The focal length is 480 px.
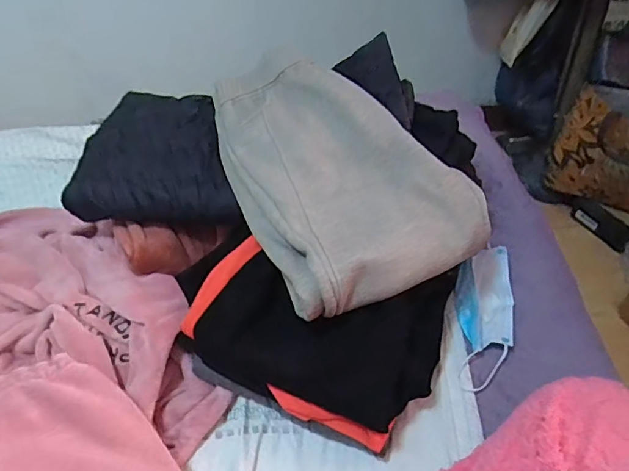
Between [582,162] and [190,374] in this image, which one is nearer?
[190,374]

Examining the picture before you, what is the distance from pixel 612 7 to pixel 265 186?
1102 mm

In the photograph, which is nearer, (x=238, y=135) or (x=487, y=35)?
(x=238, y=135)

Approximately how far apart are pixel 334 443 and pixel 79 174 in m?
0.531

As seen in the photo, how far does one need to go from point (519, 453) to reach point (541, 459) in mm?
25

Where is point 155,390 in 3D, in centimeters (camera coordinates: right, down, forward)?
(-20.3, 19.8, 61.0)

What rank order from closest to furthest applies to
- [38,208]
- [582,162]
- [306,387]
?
1. [306,387]
2. [38,208]
3. [582,162]

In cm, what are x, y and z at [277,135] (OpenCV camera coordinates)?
(-5.1, -13.8, 65.6)

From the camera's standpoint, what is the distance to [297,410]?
593 millimetres

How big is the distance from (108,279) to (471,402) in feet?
1.734

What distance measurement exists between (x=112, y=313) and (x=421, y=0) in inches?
50.39

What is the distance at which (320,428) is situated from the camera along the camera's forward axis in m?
0.607

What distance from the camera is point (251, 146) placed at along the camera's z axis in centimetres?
65.3

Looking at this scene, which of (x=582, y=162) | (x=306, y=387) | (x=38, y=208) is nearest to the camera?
(x=306, y=387)

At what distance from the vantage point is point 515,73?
1401 mm

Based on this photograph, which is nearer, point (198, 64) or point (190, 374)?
point (190, 374)

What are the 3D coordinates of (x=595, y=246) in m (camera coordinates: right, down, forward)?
(0.822, 0.033, 1.400)

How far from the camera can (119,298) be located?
0.663m

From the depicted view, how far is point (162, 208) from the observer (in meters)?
0.696

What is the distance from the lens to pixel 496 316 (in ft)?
2.249

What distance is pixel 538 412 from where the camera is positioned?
1.640ft

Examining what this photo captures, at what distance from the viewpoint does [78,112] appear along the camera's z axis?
5.980 feet

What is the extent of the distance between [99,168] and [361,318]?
1.472 ft
